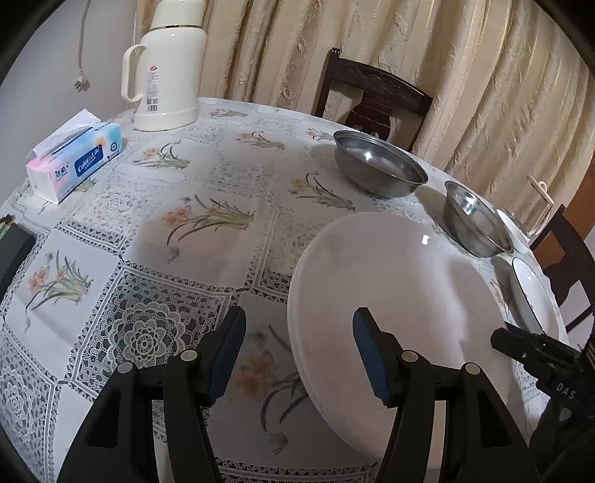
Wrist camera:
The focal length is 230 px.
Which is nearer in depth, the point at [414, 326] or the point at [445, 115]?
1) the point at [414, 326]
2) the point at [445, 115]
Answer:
1
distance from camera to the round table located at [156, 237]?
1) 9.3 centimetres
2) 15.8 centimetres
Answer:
2
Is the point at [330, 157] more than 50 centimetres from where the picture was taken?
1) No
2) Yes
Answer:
1
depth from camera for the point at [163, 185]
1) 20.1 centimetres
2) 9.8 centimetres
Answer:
1
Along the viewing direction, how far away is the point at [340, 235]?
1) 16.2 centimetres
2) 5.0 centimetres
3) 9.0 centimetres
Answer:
1
